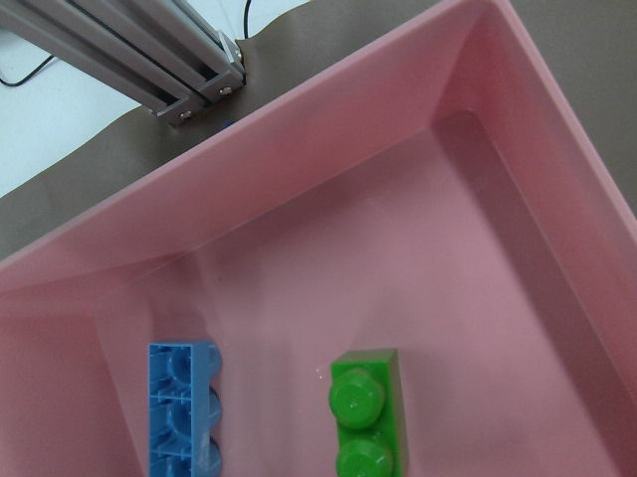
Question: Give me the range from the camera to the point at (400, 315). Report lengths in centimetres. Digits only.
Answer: 27.6

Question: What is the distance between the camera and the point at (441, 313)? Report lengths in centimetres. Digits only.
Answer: 27.0

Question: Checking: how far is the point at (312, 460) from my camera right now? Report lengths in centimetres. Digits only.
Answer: 28.4

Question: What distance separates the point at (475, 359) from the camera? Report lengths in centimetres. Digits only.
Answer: 26.2

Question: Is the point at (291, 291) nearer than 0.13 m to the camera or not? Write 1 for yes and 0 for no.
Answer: 0

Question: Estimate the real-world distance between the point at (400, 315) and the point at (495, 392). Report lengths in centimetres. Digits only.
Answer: 6.6

